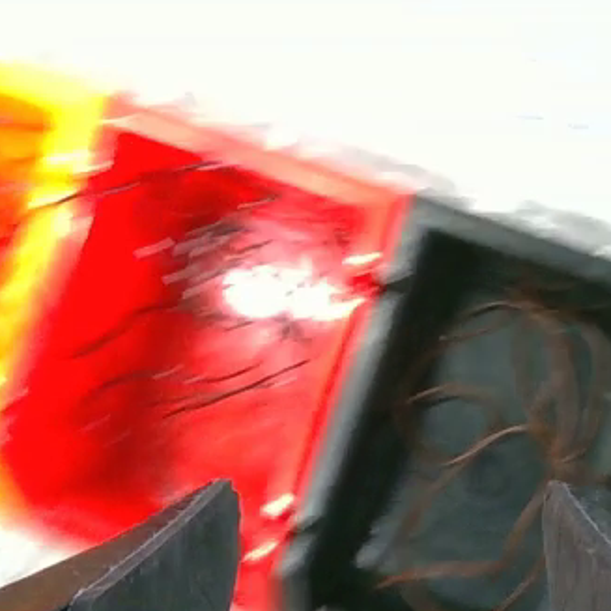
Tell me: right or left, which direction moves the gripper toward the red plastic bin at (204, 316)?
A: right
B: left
B

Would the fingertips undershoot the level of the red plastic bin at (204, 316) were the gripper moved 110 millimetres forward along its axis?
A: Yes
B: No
A

